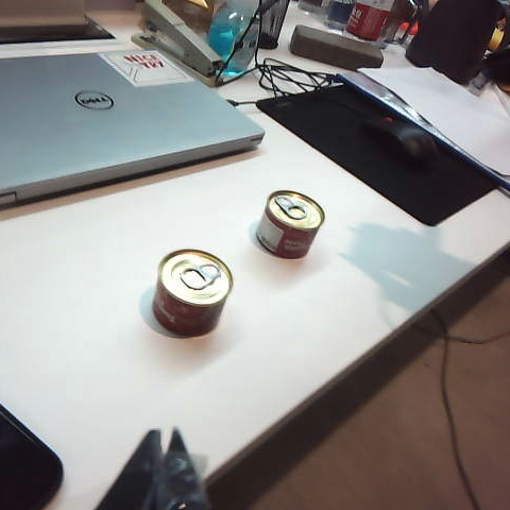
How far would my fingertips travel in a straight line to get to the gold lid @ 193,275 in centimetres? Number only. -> 24.8
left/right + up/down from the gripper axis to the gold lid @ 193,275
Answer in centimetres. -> left: 0.5, down: 9.8
